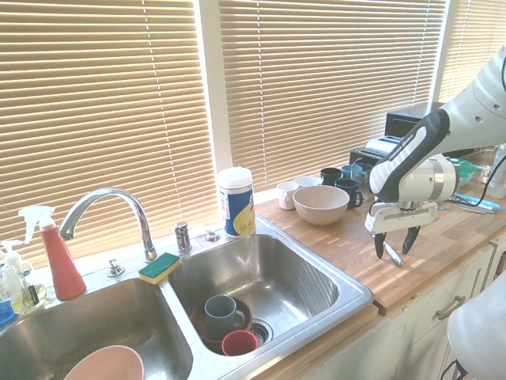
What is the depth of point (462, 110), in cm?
49.5
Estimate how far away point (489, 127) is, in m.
0.47
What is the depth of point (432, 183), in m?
0.65
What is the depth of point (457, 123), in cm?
50.2
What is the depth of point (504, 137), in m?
0.48
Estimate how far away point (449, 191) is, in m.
0.66
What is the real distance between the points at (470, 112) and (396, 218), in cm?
38.4
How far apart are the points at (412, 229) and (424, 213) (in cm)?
5.6
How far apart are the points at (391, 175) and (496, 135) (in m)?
0.19
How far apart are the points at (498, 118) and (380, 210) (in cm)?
37.0
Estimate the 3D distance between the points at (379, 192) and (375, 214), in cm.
13.2
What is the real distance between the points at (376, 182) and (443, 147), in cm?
16.6
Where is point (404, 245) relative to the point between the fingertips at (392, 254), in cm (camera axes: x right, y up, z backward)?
3.6, 2.6, -0.5
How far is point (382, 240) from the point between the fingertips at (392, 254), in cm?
8.7
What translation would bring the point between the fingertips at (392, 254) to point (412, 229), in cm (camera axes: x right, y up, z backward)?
3.9, 7.6, 3.4
